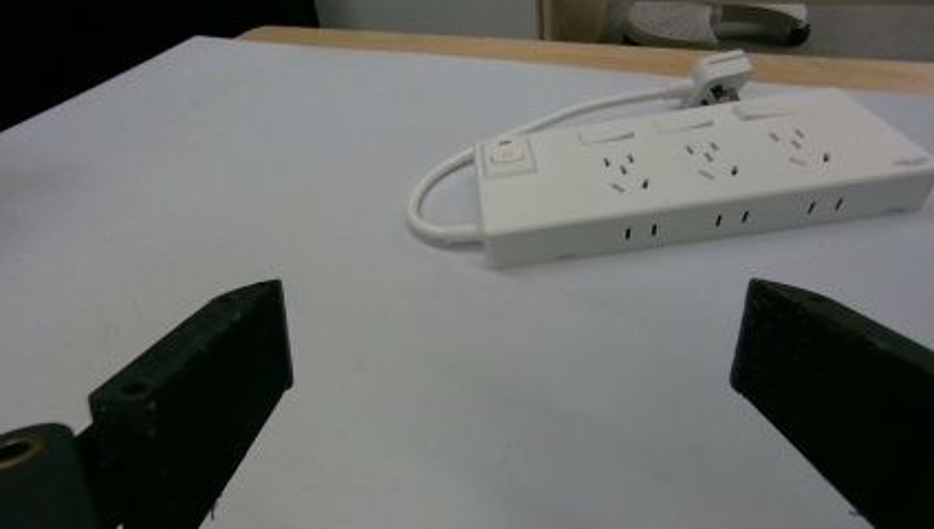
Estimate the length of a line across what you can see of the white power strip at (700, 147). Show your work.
Actual size ≈ 25.5 cm
Edge pixels: (416, 188), (885, 122)
Apparent size = √((885 − 416)² + (188 − 122)²) = 474 px
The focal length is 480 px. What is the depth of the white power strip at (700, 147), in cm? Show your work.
Depth = focal length × actual size / apparent size = 480 × 25.5 / 474 = 25.8 cm
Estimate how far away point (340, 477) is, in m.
0.180
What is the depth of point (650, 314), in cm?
21.3
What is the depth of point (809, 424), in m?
0.077
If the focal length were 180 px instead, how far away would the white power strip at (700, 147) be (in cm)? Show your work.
Depth = focal length × actual size / apparent size = 180 × 25.5 / 474 = 9.7 cm
